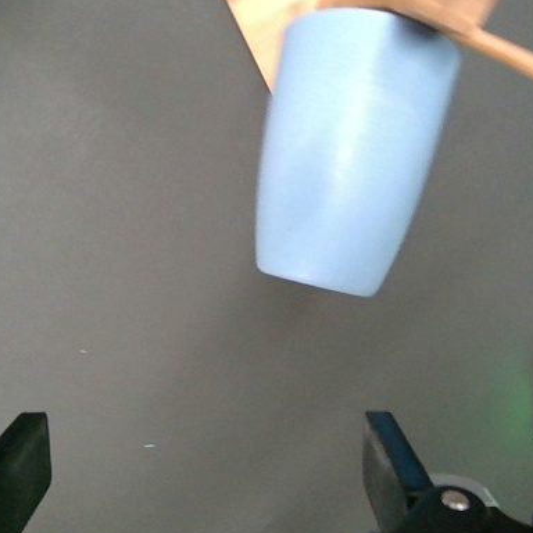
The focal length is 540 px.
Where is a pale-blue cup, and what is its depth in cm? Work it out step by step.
Position in the image: (368, 74)
Endpoints: (316, 284), (381, 12)
Apparent span = √((381 − 316)² + (284 − 12)²) = 280 px
Physical span ≈ 11.0 cm
Distance from the camera = focal length × physical span ÷ apparent span = 540 × 11.0 ÷ 280 = 21.2 cm
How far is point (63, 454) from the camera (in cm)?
71.4
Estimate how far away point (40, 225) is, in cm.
58.6
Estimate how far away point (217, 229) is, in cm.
57.8
